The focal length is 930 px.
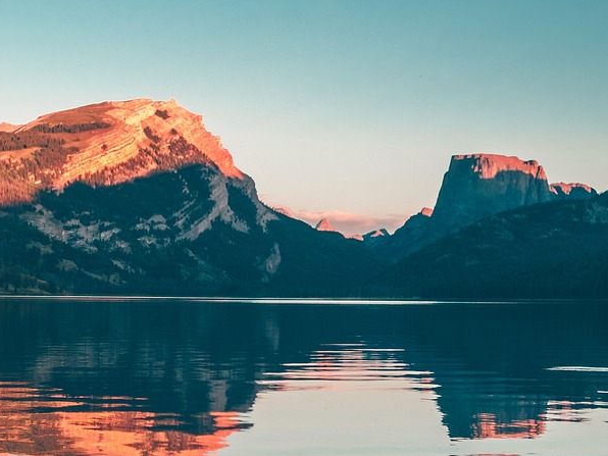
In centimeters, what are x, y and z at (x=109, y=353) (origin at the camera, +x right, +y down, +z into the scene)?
(-1637, 1066, 7928)

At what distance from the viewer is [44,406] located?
4310 centimetres

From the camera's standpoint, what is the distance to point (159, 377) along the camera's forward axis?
5812cm

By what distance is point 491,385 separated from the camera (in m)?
53.8

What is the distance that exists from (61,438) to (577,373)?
37.0 m

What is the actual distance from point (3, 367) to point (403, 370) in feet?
89.0

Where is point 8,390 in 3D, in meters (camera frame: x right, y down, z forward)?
(-15.42, 8.53, 49.33)

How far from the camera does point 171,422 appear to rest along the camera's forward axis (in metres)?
38.8

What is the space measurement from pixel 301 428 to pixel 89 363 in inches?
1345

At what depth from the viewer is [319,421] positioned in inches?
1569

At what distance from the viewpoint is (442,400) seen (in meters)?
46.8

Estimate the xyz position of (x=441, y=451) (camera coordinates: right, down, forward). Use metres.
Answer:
(4.82, 7.84, 32.12)

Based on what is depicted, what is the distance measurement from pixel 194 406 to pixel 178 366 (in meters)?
22.9

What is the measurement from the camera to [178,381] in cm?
5652

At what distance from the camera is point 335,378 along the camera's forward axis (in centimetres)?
5859

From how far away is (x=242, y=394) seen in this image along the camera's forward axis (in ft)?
164

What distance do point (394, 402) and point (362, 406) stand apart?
2.09 meters
